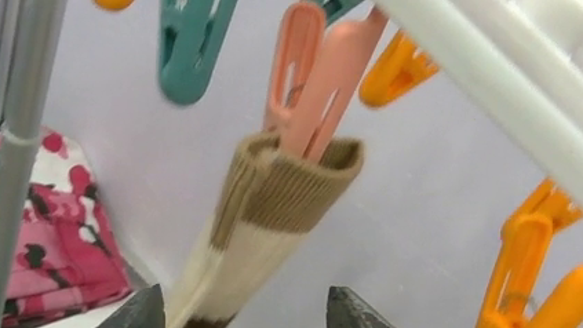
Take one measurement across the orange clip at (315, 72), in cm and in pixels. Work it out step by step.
Real size: about 2.4 cm
Edges: (276, 54), (353, 91)
Apparent size = sqrt((353 - 276)^2 + (91 - 54)^2) = 85 px
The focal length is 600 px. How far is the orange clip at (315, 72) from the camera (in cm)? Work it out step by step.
Depth = focal length * real size / apparent size = 600 * 2.4 / 85 = 16.9 cm
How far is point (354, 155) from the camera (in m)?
0.178
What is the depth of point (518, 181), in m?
0.456
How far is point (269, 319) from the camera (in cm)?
63.7
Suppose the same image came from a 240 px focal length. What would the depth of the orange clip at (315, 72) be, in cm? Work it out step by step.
Depth = focal length * real size / apparent size = 240 * 2.4 / 85 = 6.8 cm
